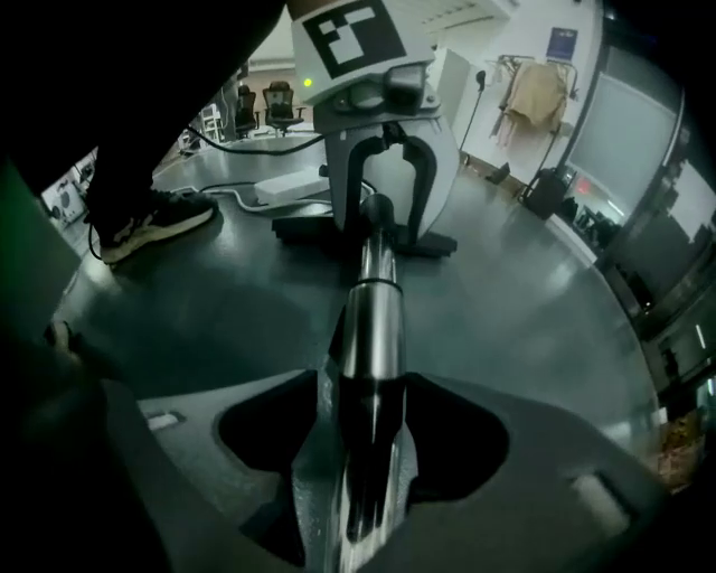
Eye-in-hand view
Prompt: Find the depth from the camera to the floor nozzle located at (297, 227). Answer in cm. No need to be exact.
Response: Somewhere near 21cm.

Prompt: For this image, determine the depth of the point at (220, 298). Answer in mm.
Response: The depth is 167mm.

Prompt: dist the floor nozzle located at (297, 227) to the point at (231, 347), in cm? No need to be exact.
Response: Estimated: 16cm.

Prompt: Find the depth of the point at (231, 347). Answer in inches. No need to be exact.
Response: Roughly 5in from the viewpoint.

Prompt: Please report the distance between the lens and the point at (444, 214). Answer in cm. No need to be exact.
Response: Its depth is about 38cm.

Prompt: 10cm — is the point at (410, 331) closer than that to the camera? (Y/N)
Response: N.

